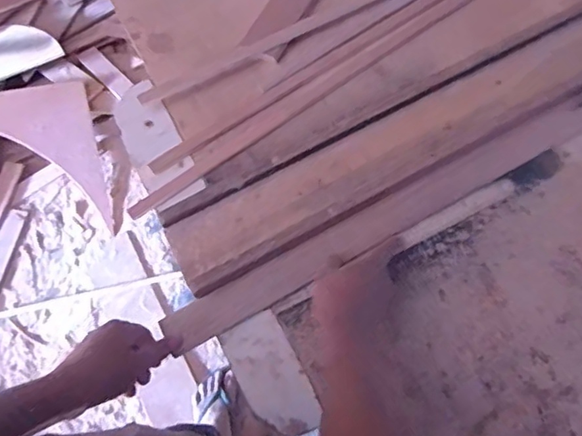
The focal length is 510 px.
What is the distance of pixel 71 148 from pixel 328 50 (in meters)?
1.11

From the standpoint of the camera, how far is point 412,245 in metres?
0.67

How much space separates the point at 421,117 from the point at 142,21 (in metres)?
0.48

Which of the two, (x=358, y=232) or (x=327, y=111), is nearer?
(x=358, y=232)

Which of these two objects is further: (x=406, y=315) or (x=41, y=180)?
(x=41, y=180)

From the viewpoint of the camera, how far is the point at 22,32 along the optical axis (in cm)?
169.1

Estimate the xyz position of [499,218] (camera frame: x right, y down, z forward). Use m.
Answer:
(0.281, 0.001, 0.653)

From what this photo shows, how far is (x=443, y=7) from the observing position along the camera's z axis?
0.77m

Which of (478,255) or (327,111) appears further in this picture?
(327,111)

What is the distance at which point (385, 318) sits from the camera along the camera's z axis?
0.65 m

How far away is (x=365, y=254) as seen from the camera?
67.2 cm

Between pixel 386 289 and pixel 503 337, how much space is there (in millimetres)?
156

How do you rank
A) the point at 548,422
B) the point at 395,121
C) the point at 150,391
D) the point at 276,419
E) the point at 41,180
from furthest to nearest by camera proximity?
1. the point at 41,180
2. the point at 150,391
3. the point at 395,121
4. the point at 276,419
5. the point at 548,422

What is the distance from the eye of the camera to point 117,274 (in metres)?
1.54

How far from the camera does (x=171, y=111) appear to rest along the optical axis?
0.79 m

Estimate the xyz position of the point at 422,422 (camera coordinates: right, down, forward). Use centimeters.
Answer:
(15.7, 23.9, 59.9)

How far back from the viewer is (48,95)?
1.67 m

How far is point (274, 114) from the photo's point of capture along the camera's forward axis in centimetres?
76.6

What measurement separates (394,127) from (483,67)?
0.16 metres

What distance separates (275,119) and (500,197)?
343 mm

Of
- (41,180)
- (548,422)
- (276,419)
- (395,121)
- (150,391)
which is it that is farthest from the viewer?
(41,180)

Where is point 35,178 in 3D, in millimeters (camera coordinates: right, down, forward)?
(-707, -120, 1636)

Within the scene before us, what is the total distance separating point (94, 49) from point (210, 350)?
1.01 m
